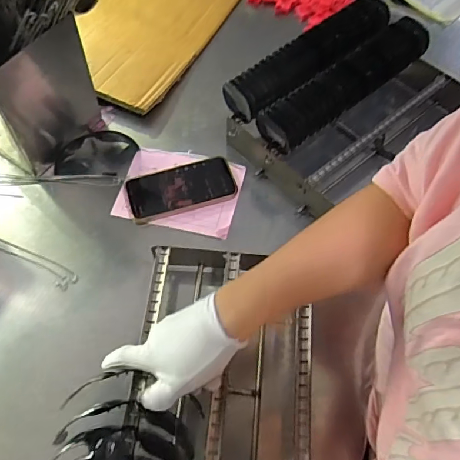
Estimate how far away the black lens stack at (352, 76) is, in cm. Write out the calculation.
Opposite edges: (265, 141), (426, 30)
Physical span ≈ 28.2 cm
Apparent span = √((426 - 265)² + (141 - 30)²) = 196 px
Focal length ≈ 450 px
Depth = focal length · physical span / apparent span = 450 · 28.2 / 196 = 64.7 cm
